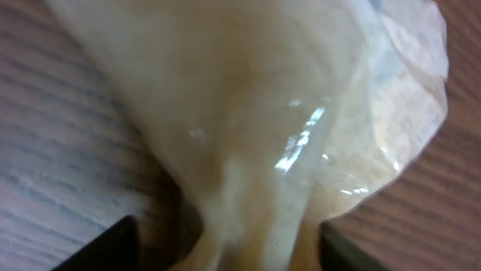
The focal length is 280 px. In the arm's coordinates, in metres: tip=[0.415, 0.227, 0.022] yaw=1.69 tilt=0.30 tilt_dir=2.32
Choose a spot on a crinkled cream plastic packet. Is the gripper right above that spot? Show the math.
Crinkled cream plastic packet: at (277, 76)
Going straight down, the gripper lands at: (210, 208)
Offset right in the picture ≈ 0.027 m
Offset up in the picture ≈ 0.049 m
Picture right, in the arm's axes = (cos(yaw), sin(yaw)) = (cos(1.69), sin(1.69)) = (-0.119, 0.993)
Picture up, in the arm's axes = (-sin(yaw), cos(yaw)) = (-0.993, -0.119)
Move = offset right × picture right + offset up × picture up = 0.027 × (-0.119, 0.993) + 0.049 × (-0.993, -0.119) = (-0.052, 0.021) m
Goal = tip + move = (0.415, 0.227) + (-0.052, 0.021) = (0.363, 0.248) m
Length of the move = √((-0.052)² + 0.021²) = 0.056 m
Lined up (within 0.02 m)? 0.056 ≥ 0.02, so no
